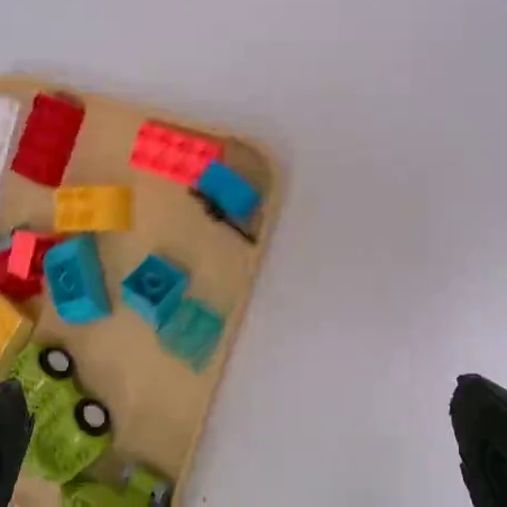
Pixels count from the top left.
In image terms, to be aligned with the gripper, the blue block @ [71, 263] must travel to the right.
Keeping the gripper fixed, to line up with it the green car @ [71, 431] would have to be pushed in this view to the right.
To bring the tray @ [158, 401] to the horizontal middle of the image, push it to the right.
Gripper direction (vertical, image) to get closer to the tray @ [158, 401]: down.
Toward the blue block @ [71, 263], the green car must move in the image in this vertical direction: up.
